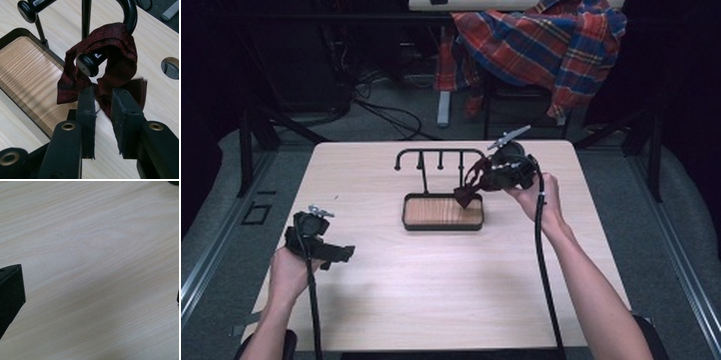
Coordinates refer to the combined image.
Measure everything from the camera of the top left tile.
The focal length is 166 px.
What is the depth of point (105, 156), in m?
0.24
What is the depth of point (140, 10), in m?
0.36
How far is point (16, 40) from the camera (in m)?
0.30
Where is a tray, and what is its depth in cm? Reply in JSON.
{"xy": [15, 71], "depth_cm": 27.5}
